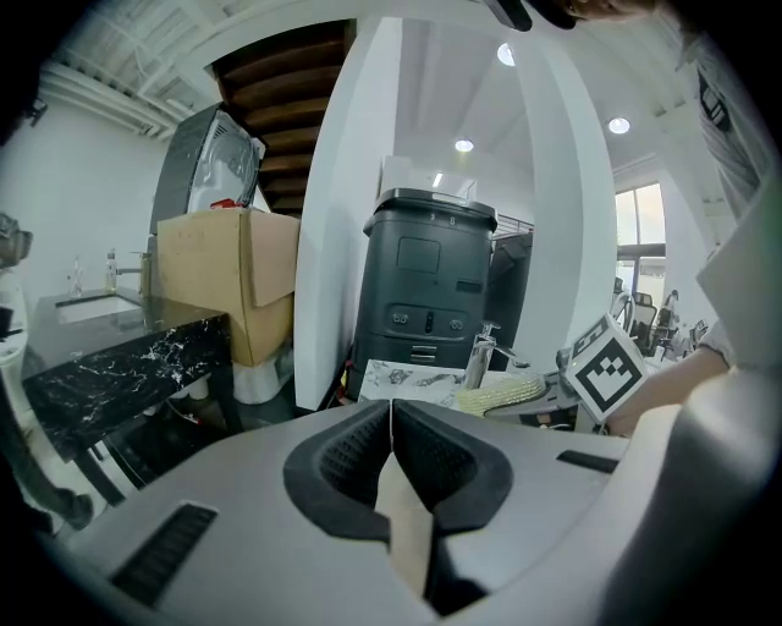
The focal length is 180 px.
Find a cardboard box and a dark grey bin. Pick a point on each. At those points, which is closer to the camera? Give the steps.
Cardboard box: at (226, 275), depth: about 40.5 cm
Dark grey bin: at (422, 294), depth: about 71.6 cm
Depths: 40.5 < 71.6
Closer to the camera: cardboard box
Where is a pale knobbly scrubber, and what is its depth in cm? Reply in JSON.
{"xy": [500, 394], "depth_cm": 21.6}
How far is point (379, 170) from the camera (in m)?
1.552
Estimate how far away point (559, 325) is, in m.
0.461
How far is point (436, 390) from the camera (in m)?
0.393
